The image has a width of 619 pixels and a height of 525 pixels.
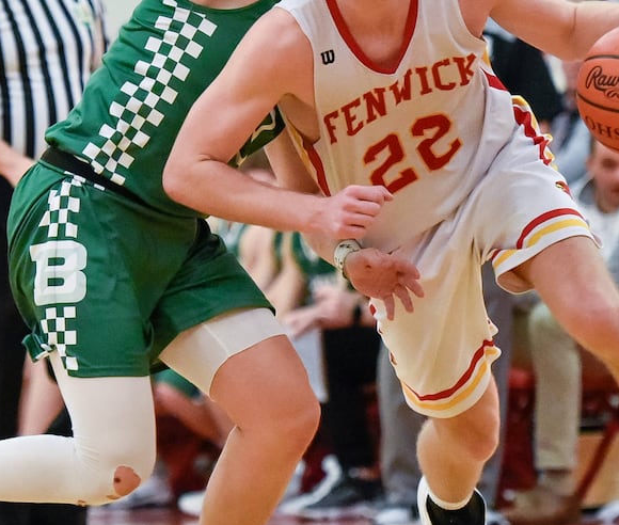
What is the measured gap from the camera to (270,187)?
272 inches

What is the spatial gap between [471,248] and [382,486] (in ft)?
25.4

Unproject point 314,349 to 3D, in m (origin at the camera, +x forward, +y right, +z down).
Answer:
(15.41, 0.02, 0.38)

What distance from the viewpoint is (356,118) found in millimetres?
7189

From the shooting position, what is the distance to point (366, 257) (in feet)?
21.7

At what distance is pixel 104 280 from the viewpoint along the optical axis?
729 cm

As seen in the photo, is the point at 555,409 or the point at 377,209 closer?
the point at 377,209

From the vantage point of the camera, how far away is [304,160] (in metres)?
7.55

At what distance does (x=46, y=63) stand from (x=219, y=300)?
10.5ft

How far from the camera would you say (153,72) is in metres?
7.38

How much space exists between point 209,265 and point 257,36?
0.84m

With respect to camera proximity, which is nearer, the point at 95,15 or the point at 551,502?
the point at 95,15

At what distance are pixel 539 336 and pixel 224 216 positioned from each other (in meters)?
7.10

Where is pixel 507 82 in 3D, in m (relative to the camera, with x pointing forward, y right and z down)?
(12.66, 0.71, -0.65)

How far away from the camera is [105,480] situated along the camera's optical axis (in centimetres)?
733

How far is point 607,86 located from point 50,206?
120cm

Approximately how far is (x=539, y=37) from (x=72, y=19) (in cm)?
318

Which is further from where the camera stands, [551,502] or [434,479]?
[551,502]

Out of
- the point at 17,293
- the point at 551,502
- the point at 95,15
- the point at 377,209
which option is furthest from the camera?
the point at 551,502

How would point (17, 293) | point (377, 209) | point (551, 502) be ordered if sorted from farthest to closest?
point (551, 502), point (17, 293), point (377, 209)

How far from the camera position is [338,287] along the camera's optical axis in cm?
1502

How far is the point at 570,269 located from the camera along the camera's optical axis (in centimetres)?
712

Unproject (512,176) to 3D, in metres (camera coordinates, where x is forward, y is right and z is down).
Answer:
(7.40, 0.43, -0.18)
